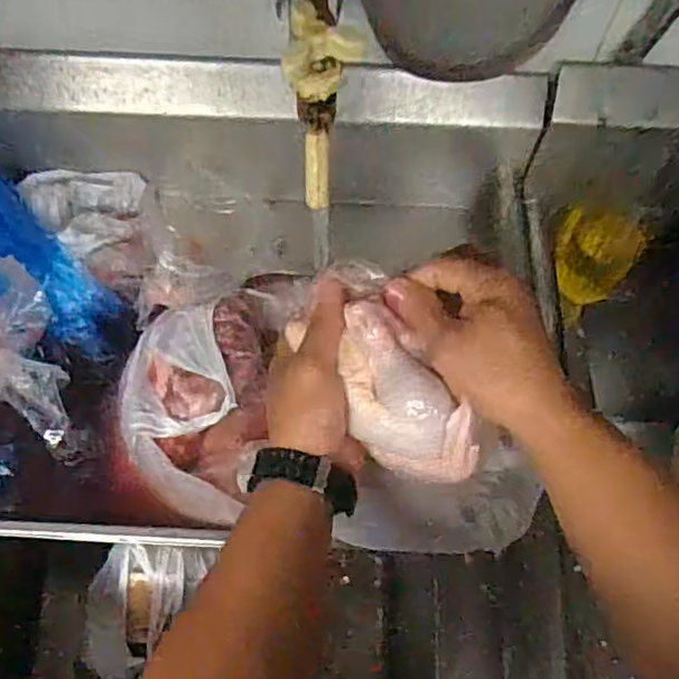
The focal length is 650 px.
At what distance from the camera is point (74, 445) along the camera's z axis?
0.62 metres

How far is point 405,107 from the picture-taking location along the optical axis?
728 mm

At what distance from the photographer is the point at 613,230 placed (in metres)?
0.80

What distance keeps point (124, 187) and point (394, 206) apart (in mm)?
321

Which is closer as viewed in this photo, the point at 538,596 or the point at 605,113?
the point at 538,596

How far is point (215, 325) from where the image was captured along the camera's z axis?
682mm

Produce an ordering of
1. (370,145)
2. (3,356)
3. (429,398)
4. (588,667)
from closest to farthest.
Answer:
1. (429,398)
2. (588,667)
3. (3,356)
4. (370,145)

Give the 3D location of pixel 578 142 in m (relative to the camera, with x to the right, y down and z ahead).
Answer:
(0.255, -0.200, 0.779)

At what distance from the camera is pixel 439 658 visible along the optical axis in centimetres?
56.2

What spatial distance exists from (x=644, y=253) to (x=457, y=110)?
27.4cm

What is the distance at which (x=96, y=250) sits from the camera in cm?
70.5

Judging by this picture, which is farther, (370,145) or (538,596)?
(370,145)

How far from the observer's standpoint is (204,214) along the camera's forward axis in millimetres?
763

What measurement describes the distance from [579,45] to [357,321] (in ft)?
1.39

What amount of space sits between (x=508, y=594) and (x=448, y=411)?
250mm

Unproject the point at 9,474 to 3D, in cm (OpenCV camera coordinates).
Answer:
(-33.2, 13.8, 62.6)

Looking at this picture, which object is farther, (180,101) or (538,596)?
(180,101)

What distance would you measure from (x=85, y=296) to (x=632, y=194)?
1.982 feet

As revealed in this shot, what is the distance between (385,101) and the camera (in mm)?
726

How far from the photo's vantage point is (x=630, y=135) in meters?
0.77

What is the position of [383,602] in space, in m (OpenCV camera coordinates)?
(0.041, 0.249, 0.581)

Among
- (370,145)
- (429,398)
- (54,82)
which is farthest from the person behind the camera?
(370,145)

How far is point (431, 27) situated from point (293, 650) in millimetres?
576
